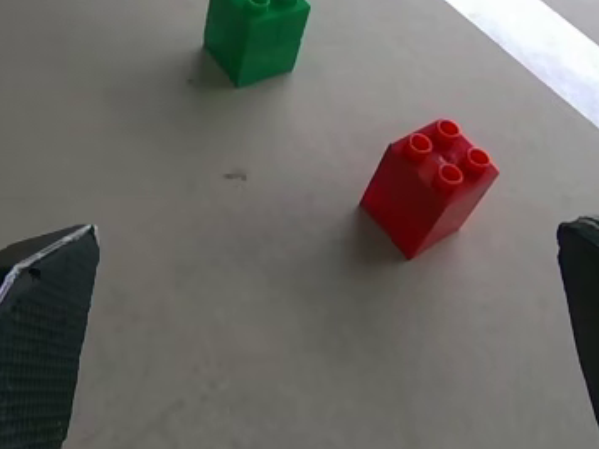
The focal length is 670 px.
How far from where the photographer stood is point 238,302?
226 millimetres

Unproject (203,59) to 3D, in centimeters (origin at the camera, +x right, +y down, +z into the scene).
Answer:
(-4.3, -7.3, 28.9)

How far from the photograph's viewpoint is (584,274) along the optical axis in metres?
0.094

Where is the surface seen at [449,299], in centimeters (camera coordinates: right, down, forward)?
(5.4, 2.7, 24.7)

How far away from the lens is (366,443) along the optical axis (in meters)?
0.209

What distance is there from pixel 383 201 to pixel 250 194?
0.165ft

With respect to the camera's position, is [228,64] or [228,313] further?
[228,64]

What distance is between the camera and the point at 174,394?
0.204m

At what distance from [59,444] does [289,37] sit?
222 mm

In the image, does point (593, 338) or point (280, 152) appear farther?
point (280, 152)

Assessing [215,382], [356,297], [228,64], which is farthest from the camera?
[228,64]

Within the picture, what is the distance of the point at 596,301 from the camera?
0.090m

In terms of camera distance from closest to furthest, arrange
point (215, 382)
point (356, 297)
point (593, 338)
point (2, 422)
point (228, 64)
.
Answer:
1. point (2, 422)
2. point (593, 338)
3. point (215, 382)
4. point (356, 297)
5. point (228, 64)

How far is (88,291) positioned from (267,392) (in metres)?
0.122

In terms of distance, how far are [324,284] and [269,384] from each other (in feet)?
0.141

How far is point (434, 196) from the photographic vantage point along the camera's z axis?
23.1 cm

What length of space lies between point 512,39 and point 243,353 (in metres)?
0.233

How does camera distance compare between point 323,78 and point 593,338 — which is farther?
point 323,78

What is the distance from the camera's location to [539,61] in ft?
1.127

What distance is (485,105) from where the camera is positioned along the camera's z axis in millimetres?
313

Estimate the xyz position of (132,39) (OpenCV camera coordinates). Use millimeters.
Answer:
(-74, -82, 286)

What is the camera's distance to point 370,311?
236 mm

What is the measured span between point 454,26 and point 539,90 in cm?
5.5
